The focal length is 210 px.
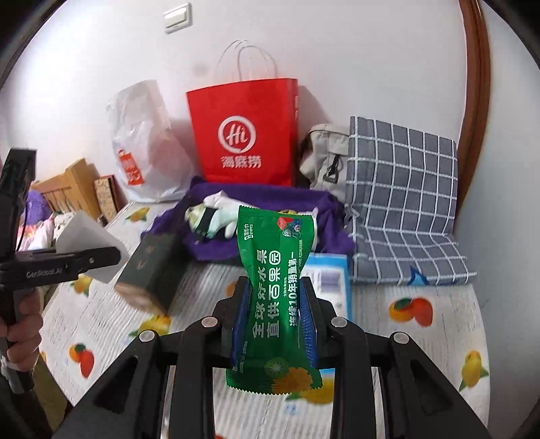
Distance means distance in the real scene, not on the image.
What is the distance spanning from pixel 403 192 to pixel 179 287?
0.44m

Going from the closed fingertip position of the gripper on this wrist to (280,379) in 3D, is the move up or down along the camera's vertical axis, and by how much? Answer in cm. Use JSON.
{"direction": "down", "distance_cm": 4.0}

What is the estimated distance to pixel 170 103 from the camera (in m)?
0.47

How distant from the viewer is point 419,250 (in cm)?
31.9

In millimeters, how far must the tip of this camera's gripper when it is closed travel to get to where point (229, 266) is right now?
226

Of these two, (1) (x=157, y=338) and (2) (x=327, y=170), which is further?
(2) (x=327, y=170)

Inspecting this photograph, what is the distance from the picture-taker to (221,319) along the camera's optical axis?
7.8 centimetres

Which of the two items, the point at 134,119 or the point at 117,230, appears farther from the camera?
the point at 117,230

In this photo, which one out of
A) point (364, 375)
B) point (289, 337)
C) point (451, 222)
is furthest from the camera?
point (451, 222)

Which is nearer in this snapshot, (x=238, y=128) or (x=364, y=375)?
(x=364, y=375)

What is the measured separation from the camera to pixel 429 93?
33.2 centimetres

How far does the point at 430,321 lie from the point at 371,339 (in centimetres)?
27.6

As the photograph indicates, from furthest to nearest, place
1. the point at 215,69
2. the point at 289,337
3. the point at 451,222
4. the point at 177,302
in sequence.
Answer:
the point at 215,69 → the point at 451,222 → the point at 177,302 → the point at 289,337

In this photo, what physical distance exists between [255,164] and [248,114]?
0.11m

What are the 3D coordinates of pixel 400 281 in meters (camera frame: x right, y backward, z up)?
(0.194, -0.274, -0.080)

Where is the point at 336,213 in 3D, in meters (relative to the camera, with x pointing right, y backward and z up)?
(0.116, -0.379, 0.030)

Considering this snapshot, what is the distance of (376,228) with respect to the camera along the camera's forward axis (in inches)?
14.64

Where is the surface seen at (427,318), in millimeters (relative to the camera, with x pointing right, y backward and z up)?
(234, -235, -137)

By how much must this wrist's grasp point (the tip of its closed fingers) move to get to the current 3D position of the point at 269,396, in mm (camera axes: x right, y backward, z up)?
(-7, -55, -158)

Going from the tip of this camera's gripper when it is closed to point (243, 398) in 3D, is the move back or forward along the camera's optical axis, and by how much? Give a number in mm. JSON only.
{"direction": "forward", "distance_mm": 54}

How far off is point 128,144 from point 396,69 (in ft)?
2.17

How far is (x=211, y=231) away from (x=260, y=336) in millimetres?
292

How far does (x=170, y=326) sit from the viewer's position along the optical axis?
256mm

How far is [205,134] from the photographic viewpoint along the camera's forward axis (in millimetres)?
422

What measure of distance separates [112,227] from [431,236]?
779 mm

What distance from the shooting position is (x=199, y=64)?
396mm

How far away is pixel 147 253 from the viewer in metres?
0.28
